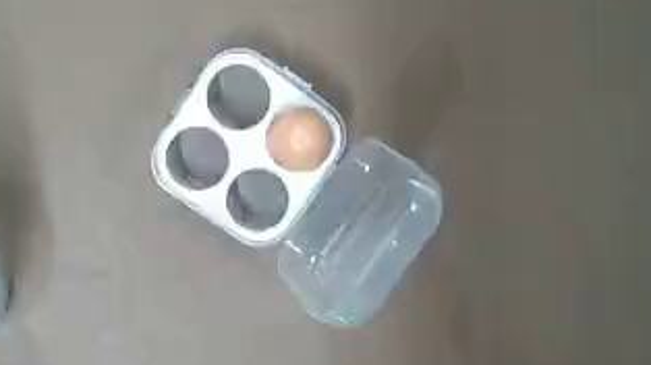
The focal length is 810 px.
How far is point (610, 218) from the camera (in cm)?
55.8
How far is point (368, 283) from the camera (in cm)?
44.0
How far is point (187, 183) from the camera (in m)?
0.522
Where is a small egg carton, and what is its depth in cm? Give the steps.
Position in the image: (212, 156)
Endpoints: (203, 214), (296, 77)
Size in the image = √((296 - 203)² + (214 - 77)²) = 166 px
True size ≈ 10.5 cm
Depth = focal length × true size / size in the image = 810 × 10.5 / 166 = 51.2 cm
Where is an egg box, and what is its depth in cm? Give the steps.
Position in the image: (270, 171)
Endpoints: (249, 244), (341, 121)
Size in the image = √((341 - 249)² + (244 - 121)²) = 154 px
True size ≈ 9.8 cm
Depth = focal length × true size / size in the image = 810 × 9.8 / 154 = 51.5 cm
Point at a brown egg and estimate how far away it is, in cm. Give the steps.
Position in the image: (299, 139)
Endpoints: (266, 138), (332, 138)
Size in the image = 332 - 266 = 66 px
True size ≈ 4.1 cm
Depth = focal length × true size / size in the image = 810 × 4.1 / 66 = 50.3 cm
